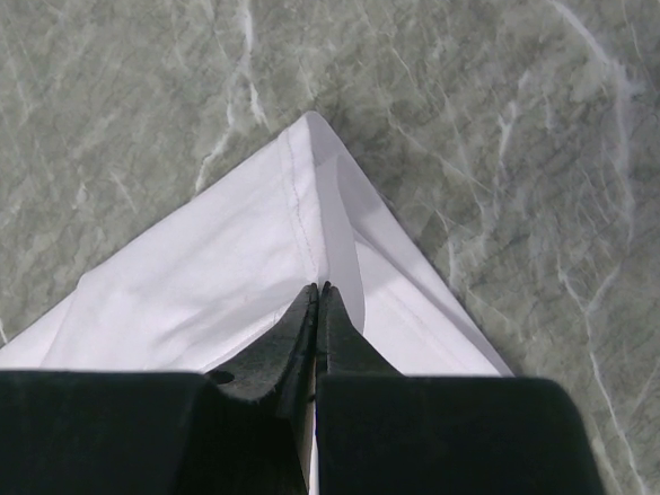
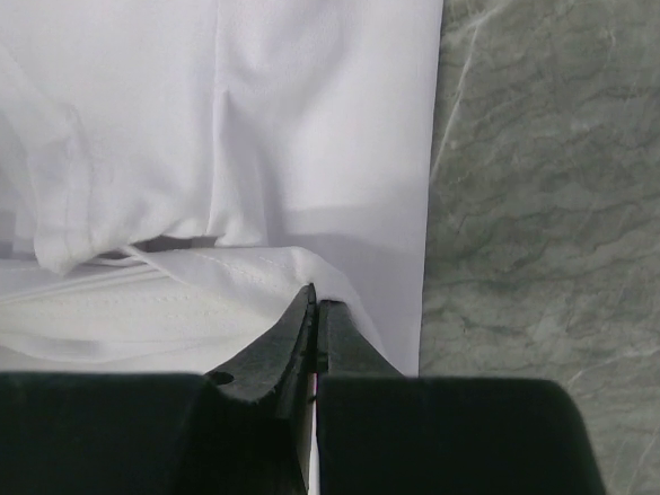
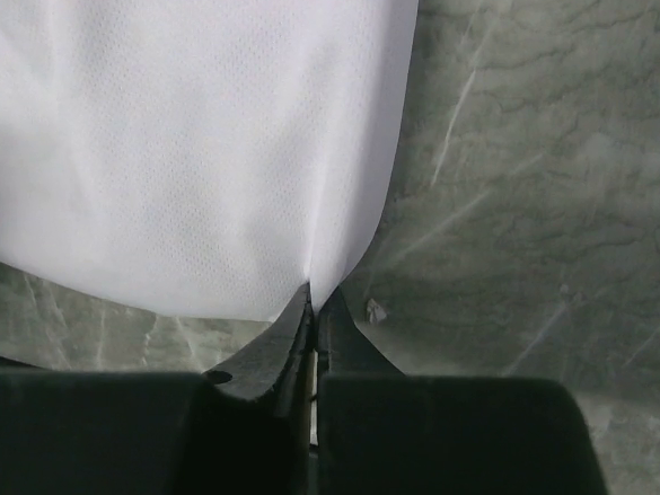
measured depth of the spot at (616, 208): 11.0 cm
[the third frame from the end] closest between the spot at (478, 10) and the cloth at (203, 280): The spot at (478, 10)
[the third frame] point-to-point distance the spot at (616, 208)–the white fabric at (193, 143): 12.3 cm
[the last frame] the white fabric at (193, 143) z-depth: 14.3 cm
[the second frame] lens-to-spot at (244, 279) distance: 15.9 cm
